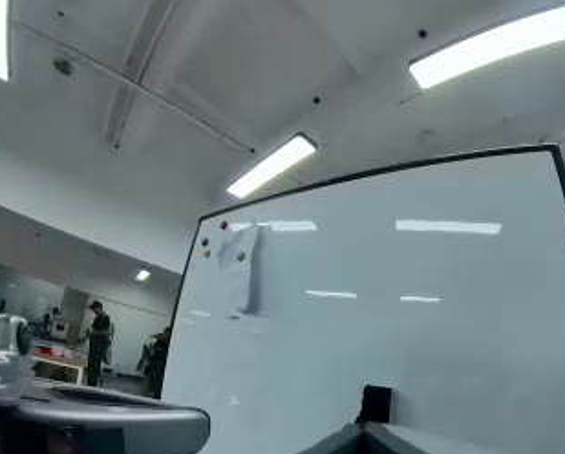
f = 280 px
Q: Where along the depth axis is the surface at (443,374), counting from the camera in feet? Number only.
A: 1.3
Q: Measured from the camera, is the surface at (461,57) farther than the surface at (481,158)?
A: yes
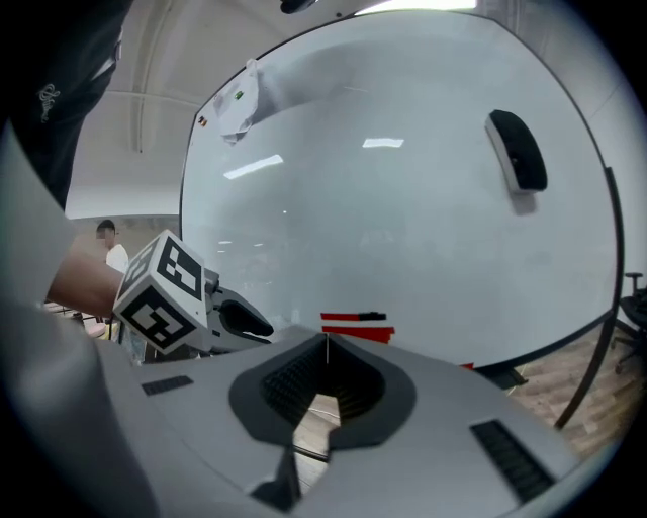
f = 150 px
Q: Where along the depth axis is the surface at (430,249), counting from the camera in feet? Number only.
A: 0.5
